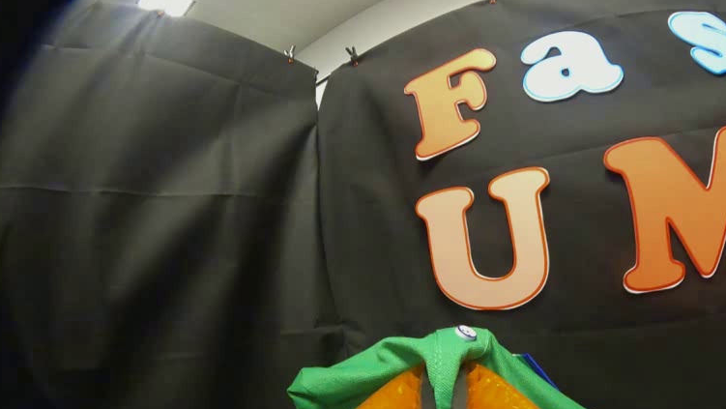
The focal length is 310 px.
Using depth, how far is the surface at (354, 20) from the surface at (207, 143)?
A) 87.5 centimetres
B) 164.7 centimetres
C) 584.6 centimetres
D) 310.3 centimetres
B) 164.7 centimetres
Is the surface at (605, 251) out past 19 centimetres from the camera?
A) No
B) Yes
B) Yes
As seen in the photo, which lies farther from the camera: the surface at (476, 322) or the surface at (354, 20)?
A) the surface at (476, 322)
B) the surface at (354, 20)
B) the surface at (354, 20)
Estimate depth: the surface at (281, 45).
A) 93.7 centimetres
B) 199.7 centimetres
B) 199.7 centimetres
Find the real distance, not the image one, between the surface at (627, 361) and the surface at (190, 197).
A) 96.2 centimetres
B) 144.5 centimetres
C) 64.1 centimetres
A) 96.2 centimetres
How much distance separates the camera from the surface at (207, 143)?
A) 65.7 centimetres
B) 33.6 centimetres
A) 65.7 centimetres
For this photo, is the surface at (627, 361) or the surface at (190, 197) closer to the camera?
A) the surface at (627, 361)
B) the surface at (190, 197)
A) the surface at (627, 361)
